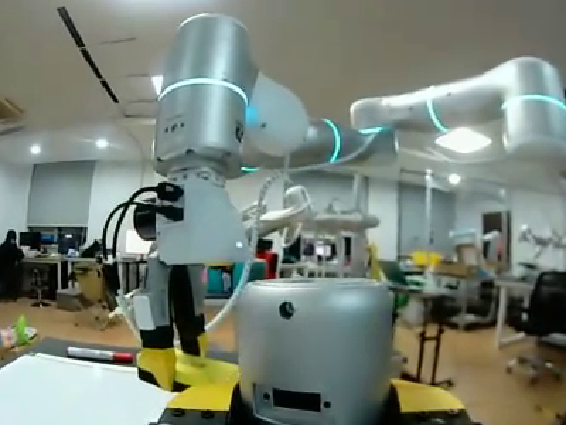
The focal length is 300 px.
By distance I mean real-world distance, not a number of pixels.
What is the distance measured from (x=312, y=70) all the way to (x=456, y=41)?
1.34 meters

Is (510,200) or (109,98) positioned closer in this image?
(109,98)

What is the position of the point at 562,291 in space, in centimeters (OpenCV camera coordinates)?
(220.8, 54.3, 154.8)

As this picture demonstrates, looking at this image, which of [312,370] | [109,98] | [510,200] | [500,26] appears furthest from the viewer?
[510,200]

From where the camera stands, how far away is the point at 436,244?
4.38m

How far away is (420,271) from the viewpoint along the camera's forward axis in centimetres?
418.8

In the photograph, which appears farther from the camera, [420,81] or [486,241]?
[486,241]

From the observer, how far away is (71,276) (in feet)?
12.78

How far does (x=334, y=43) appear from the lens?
7.186 feet

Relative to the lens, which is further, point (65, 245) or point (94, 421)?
point (65, 245)

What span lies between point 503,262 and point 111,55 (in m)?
5.96

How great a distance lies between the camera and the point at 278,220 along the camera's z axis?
1.43 metres

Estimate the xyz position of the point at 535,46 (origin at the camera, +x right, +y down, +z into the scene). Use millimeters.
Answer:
(1867, -1433, 1445)

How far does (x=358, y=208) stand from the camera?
1982 mm

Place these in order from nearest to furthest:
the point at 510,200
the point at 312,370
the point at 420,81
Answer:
1. the point at 312,370
2. the point at 420,81
3. the point at 510,200

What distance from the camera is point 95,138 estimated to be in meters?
3.98

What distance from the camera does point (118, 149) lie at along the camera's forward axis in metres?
4.45

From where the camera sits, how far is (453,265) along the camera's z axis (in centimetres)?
367.8

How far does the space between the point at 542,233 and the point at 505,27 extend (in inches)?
91.45

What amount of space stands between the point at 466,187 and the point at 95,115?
566.0 centimetres

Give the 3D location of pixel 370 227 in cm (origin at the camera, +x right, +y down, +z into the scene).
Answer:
(58.0, 9.4, 194.7)

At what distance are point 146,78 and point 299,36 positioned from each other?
5.279ft

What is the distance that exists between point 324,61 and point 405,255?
125.28 inches
